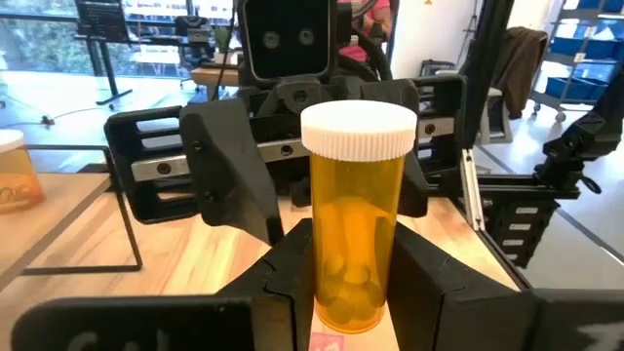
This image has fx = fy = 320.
[request] Would the white cap @ (358, 131) need a longer hook than the small orange bottle @ (20, 188) to pull it in to the camera?
[reply] no
[request] Splitting the photo into two halves along a vertical line through the gripper, is the small orange bottle @ (20, 188) missing from the left or right part?
[reply] right
[request] If this were one lens of a stereo pair, which would show the smaller disparity between left and right images: the white cap @ (358, 131) or the small orange bottle @ (20, 188)?
[reply] the small orange bottle
[request] Looking from the bottom of the picture upward, is the white cap @ (358, 131) seen later than the small orange bottle @ (20, 188)?
[reply] yes
[request] Suppose the white cap @ (358, 131) is dragged straight away from the small orange bottle @ (20, 188). Which way does it move in the camera's view, left or right?
[reply] right
